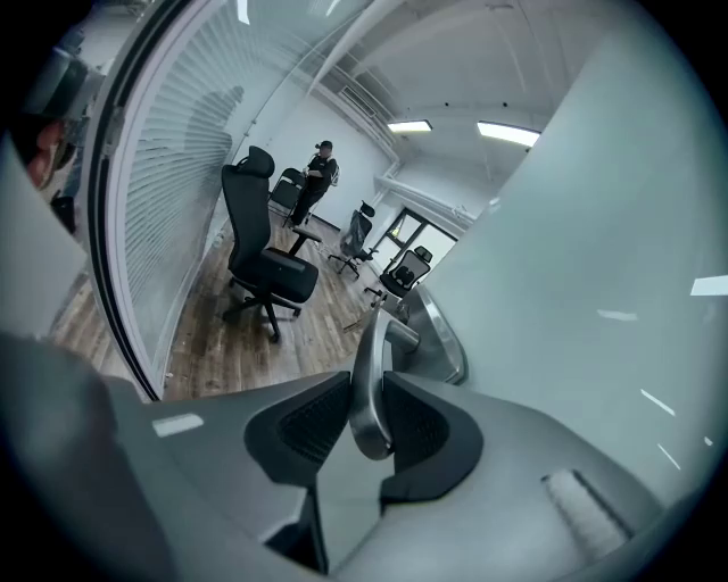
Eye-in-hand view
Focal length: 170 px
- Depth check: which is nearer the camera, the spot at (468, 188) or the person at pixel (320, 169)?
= person at pixel (320, 169)
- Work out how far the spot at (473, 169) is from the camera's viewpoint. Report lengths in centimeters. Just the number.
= 243.8
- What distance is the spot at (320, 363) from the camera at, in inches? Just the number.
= 48.0
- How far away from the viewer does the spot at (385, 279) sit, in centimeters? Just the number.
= 246.7
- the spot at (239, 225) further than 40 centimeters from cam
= yes
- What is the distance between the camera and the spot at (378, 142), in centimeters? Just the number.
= 300.8
